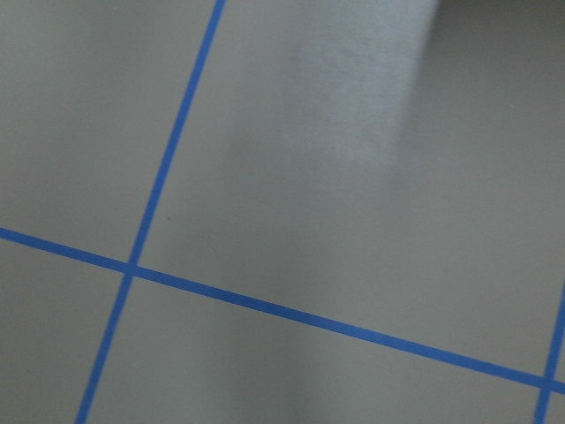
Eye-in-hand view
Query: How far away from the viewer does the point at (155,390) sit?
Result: 38.1 centimetres.
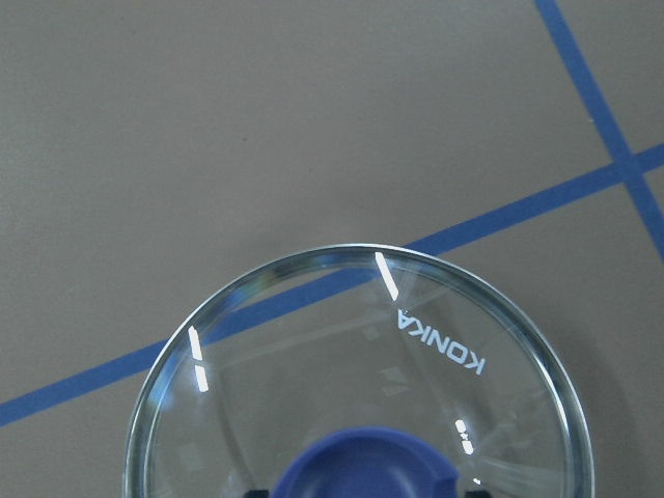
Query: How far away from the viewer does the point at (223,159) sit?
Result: 23.9 centimetres.
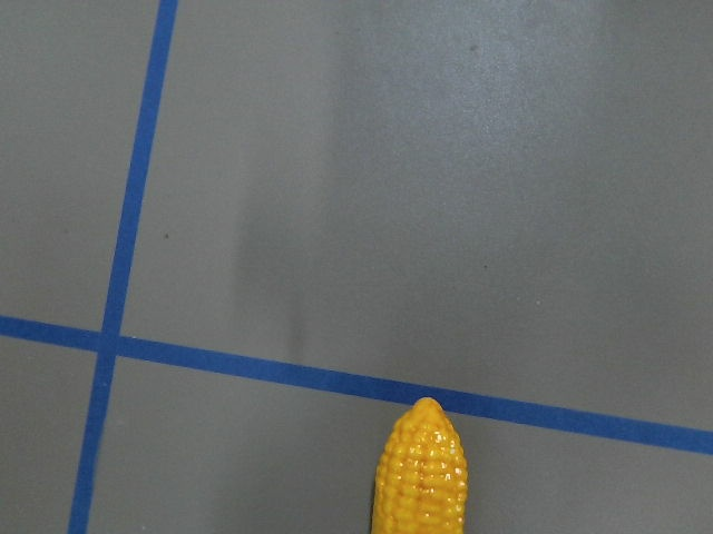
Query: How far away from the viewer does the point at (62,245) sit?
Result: 26.2 centimetres.
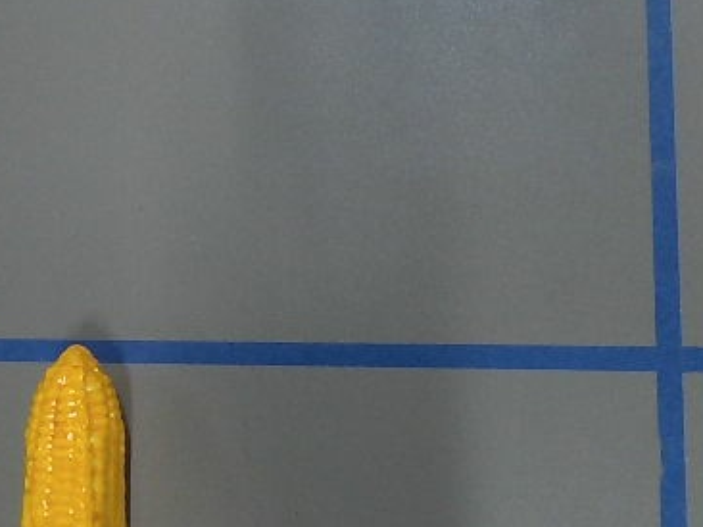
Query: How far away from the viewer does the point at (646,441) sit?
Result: 36.1 centimetres.
